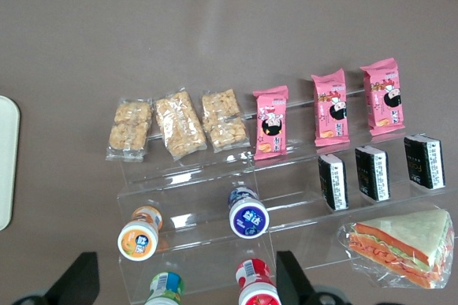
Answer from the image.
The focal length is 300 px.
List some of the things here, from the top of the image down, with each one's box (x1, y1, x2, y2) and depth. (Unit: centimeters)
- pink snack package: [360, 58, 404, 136], 50.3 cm
- pink snack package: [311, 69, 350, 147], 50.8 cm
- pink snack package: [253, 86, 289, 160], 50.2 cm
- wrapped rice cracker snack: [155, 89, 207, 160], 53.1 cm
- clear acrylic display stand: [118, 91, 458, 303], 46.4 cm
- black small box: [404, 135, 445, 189], 44.1 cm
- black small box: [355, 146, 390, 201], 44.0 cm
- black small box: [318, 154, 348, 210], 43.9 cm
- wrapped sandwich: [348, 209, 454, 288], 35.7 cm

